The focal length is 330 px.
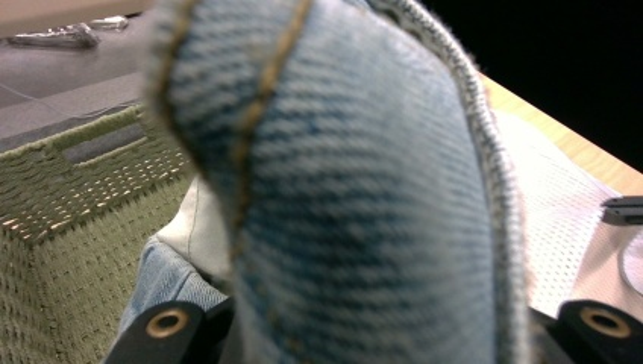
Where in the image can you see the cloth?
(357, 205)

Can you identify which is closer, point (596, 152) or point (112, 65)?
point (596, 152)

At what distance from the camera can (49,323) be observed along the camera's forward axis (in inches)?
12.17

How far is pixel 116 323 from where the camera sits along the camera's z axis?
0.317m

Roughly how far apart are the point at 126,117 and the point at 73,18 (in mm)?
1227

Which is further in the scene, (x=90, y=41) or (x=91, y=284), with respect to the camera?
(x=90, y=41)

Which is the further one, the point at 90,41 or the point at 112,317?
the point at 90,41

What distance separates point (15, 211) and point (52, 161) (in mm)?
61

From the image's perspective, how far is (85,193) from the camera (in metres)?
0.360

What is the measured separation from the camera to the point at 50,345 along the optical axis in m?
0.299

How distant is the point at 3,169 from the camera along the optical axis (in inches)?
11.50

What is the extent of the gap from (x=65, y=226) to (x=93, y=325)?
0.395 feet

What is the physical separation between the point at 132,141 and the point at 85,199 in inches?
3.20

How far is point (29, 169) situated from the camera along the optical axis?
306 millimetres

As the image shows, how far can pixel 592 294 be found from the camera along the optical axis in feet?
1.247

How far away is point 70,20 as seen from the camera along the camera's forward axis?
1.190m

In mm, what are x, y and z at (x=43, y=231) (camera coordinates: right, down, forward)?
(-297, 52, 348)

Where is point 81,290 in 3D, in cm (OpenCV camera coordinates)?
(-24.3, 10.9, 33.0)
